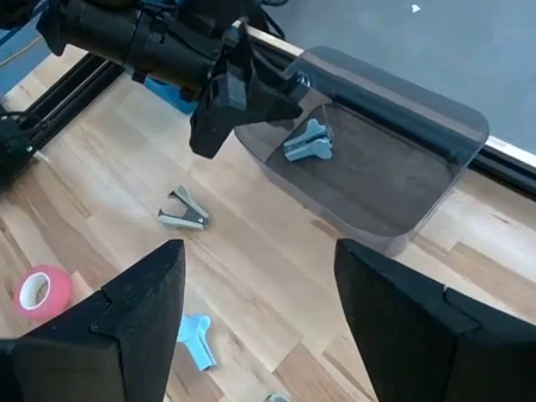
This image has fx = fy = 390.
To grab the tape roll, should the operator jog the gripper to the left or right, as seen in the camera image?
left
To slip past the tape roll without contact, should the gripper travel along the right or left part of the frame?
right
